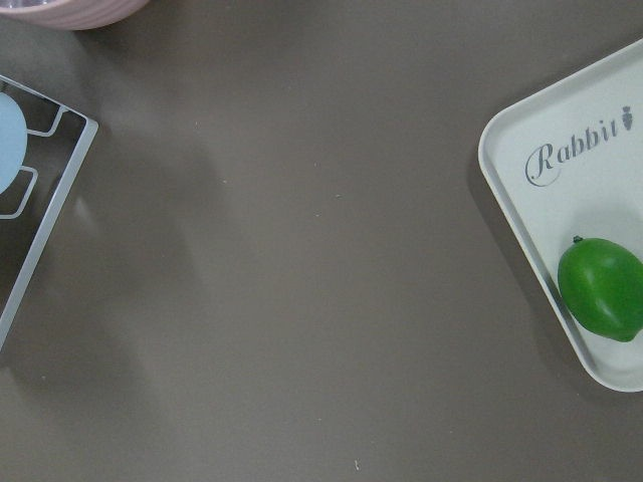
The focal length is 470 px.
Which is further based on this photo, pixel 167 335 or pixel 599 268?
pixel 167 335

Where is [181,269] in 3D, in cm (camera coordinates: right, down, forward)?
(-11.3, 2.1, 37.6)

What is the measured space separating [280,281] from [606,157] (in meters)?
0.258

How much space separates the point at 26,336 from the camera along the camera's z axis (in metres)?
0.391

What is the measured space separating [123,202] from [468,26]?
0.304m

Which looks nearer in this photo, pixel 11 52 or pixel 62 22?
pixel 62 22

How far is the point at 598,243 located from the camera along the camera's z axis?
0.310m

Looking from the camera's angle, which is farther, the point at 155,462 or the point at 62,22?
the point at 155,462

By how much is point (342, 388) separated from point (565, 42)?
1.012ft

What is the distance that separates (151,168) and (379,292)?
0.684 feet

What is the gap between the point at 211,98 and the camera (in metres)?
0.373

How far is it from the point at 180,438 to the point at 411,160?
0.287 metres

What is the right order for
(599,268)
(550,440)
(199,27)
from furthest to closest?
(199,27)
(550,440)
(599,268)

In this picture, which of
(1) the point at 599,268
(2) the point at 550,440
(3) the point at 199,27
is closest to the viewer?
(1) the point at 599,268

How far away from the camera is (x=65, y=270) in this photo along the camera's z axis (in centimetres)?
38.7

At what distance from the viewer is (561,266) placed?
32.3cm

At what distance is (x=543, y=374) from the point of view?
34.6cm

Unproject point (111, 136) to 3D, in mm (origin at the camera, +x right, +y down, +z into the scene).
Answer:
(-173, -88, 382)

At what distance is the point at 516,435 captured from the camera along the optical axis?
1.142 feet

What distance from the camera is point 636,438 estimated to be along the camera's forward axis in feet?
1.112

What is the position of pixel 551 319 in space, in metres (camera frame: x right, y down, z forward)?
(0.169, 0.056, 0.345)

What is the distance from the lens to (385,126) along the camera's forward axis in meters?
0.358

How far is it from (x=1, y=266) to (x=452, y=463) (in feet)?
1.287
